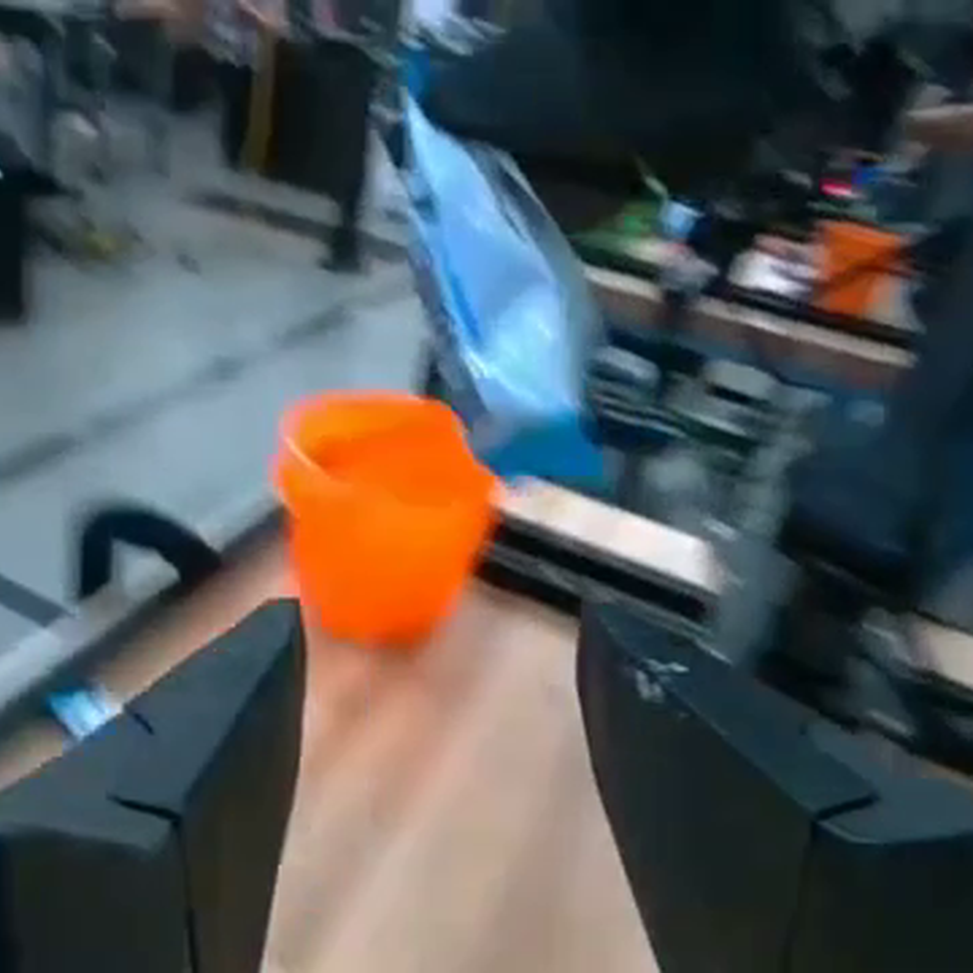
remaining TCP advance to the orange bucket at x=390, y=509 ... 0.371 m
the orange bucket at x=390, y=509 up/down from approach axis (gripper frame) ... down: 0.124 m
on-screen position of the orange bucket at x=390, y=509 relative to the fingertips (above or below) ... above
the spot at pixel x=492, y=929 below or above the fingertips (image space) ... below
